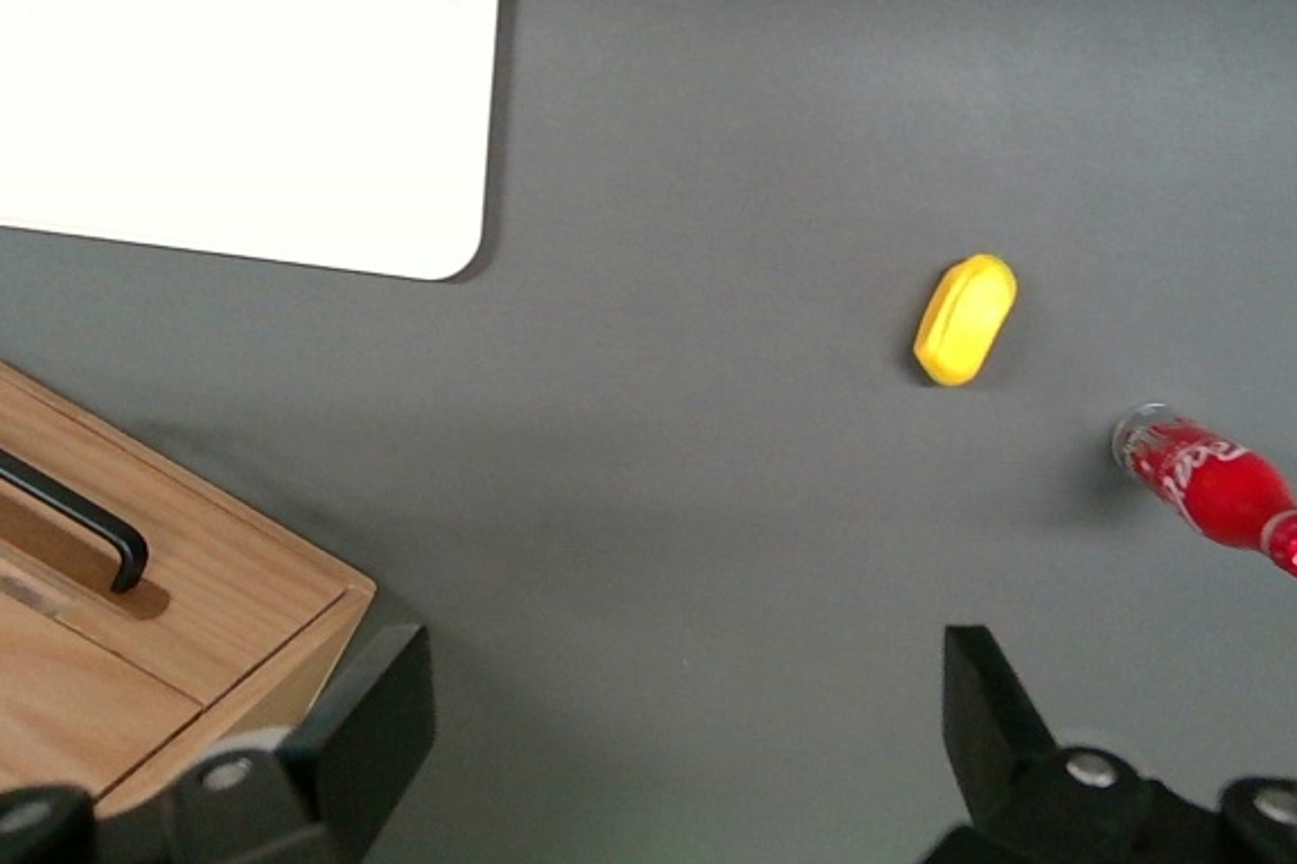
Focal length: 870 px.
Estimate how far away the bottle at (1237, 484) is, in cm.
45.7
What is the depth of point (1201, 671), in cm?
58.8
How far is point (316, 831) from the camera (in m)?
0.080
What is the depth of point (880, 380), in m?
0.563
